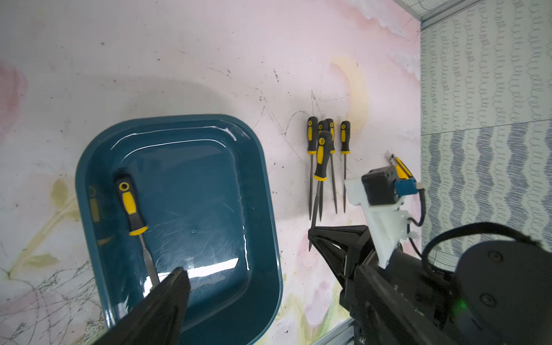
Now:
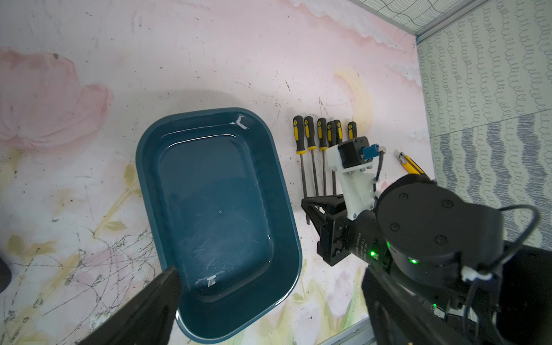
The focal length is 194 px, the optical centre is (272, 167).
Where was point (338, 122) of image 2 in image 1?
[331, 121]
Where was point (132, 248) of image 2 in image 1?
[68, 285]
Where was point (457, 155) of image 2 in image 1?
[445, 157]
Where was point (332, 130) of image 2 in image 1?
[324, 130]
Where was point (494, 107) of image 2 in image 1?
[489, 110]
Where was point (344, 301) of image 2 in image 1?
[322, 310]
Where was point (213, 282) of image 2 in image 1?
hidden
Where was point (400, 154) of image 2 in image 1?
[391, 156]
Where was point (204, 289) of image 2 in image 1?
hidden
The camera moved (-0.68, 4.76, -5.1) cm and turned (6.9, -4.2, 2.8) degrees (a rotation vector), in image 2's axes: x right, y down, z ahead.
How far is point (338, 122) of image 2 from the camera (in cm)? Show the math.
In image 1: (331, 121)
Lens distortion: small
Without the rotation = (331, 121) rotated by (-6.9, 4.2, -2.8) degrees = (344, 141)
Disparity in y = 141 − 122 = 19 px
Pixels from centre = 141 − 167 = -26 px
Depth = (focal length × move down − pixels from centre × move ahead) ÷ disparity = (194 × 4.76 − (-26) × (-5.1)) ÷ 19 = (923.44 − 132.6) ÷ 19 = 790.84 ÷ 19 = 41.6 cm
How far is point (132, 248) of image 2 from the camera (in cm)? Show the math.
In image 1: (68, 285)
Lens distortion: small, but non-square pixels can throw off triangulation
Depth by eye ≈ 24.0 cm
